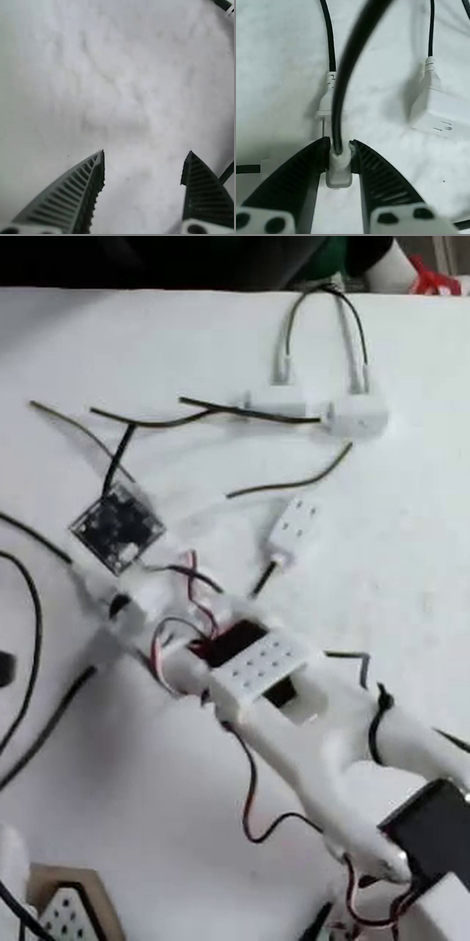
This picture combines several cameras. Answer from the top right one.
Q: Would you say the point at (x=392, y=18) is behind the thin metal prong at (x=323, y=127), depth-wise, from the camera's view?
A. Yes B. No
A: A. Yes
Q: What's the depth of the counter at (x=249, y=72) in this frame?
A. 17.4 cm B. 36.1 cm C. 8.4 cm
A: A. 17.4 cm
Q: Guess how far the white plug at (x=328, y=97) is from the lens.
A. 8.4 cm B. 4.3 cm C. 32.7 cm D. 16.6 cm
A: D. 16.6 cm
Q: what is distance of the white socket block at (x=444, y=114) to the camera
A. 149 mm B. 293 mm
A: A. 149 mm
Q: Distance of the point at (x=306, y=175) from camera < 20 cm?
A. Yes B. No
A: A. Yes
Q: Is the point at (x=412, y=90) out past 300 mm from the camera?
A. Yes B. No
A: B. No
